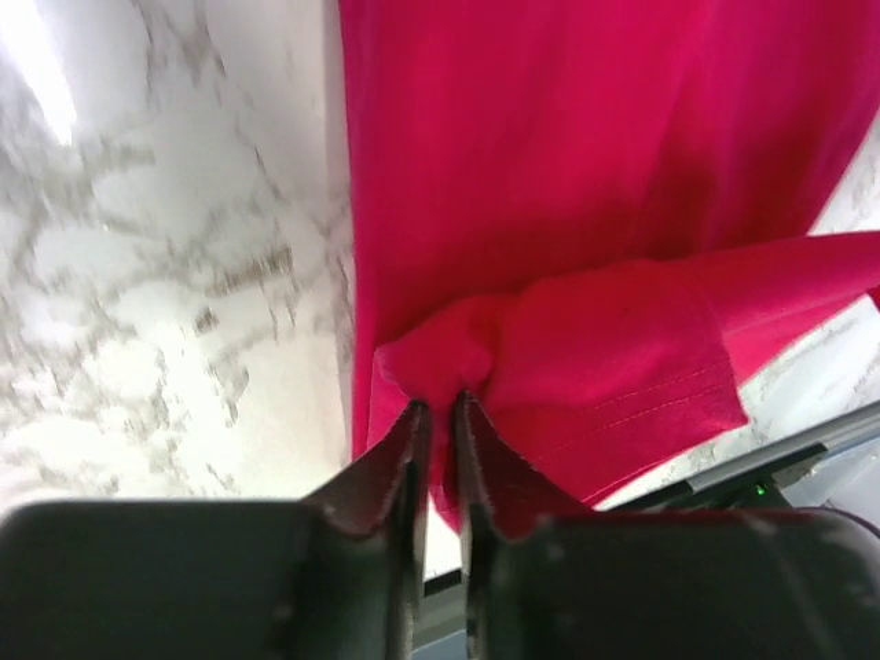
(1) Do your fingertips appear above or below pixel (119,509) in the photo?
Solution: Above.
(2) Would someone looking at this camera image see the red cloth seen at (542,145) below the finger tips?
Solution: No.
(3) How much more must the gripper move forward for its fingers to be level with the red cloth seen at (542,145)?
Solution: 5.5 cm.
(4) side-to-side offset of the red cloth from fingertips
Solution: Right 2.8 cm.
